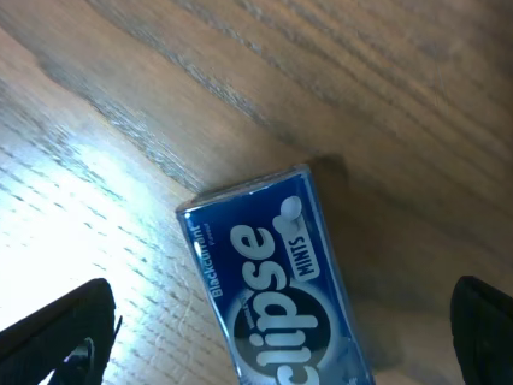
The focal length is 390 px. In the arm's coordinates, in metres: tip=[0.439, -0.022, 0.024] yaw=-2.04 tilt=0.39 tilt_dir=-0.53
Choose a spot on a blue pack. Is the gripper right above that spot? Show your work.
Blue pack: pixel (252, 224)
Spot straight below the gripper: (275, 292)
Gap right in the image: about -0.006 m
Gap up in the image: about 0.019 m
Image right, in the arm's axes = (cos(yaw), sin(yaw)) = (cos(-2.04), sin(-2.04)) = (-0.452, -0.892)
Image up, in the arm's axes = (-sin(yaw), cos(yaw)) = (0.892, -0.452)
Move = gap right * image right + gap up * image up = -0.006 * (-0.452, -0.892) + 0.019 * (0.892, -0.452) = (0.020, -0.003) m
New position = tip + move = (0.439, -0.022) + (0.020, -0.003) = (0.459, -0.025) m
Distance to move = sqrt(0.020^2 + (-0.003)^2) = 0.02022 m
Lined up (within 0.02 m)? 0.02022 >= 0.02, so no
